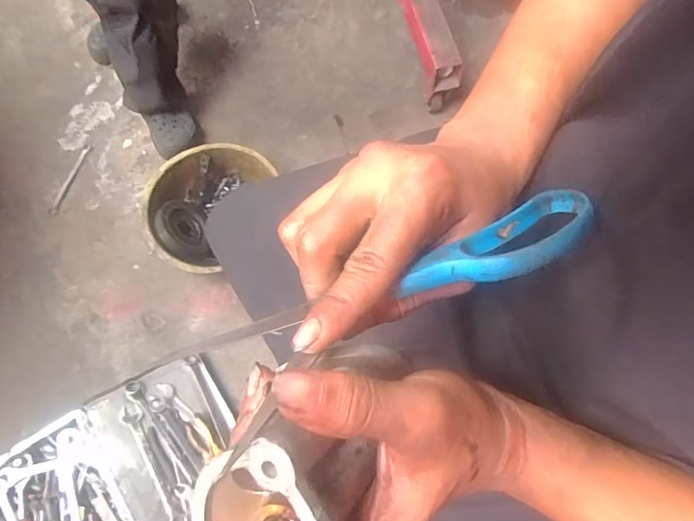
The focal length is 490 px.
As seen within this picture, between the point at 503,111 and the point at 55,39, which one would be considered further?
the point at 55,39

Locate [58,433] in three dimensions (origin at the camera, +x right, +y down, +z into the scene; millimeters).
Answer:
(-592, 356, 1005)

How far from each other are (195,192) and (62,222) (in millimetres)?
361

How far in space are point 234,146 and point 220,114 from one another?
18.6cm

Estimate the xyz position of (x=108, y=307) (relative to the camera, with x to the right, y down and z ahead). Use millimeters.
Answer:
(-568, 112, 1167)

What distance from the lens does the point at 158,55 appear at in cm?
114.7

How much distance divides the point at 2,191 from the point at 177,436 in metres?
0.783

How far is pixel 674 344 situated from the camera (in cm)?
22.5

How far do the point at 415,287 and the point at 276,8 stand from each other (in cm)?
146.4

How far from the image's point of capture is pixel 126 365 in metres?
1.117

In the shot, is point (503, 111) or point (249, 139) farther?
point (249, 139)

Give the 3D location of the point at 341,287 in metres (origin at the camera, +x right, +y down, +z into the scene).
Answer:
(-0.002, 0.011, 0.195)

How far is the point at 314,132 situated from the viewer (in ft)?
4.282

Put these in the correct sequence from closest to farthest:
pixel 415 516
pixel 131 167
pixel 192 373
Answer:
pixel 415 516 → pixel 192 373 → pixel 131 167

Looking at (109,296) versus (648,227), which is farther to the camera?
(109,296)

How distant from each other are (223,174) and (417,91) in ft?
1.862

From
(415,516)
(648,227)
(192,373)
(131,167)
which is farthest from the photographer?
(131,167)

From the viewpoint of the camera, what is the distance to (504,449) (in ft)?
0.702

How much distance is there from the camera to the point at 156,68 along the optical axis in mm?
1160

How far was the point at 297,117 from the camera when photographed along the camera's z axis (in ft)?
4.307

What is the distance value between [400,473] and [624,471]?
115mm

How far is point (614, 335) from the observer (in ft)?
0.796

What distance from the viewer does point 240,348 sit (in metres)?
1.126
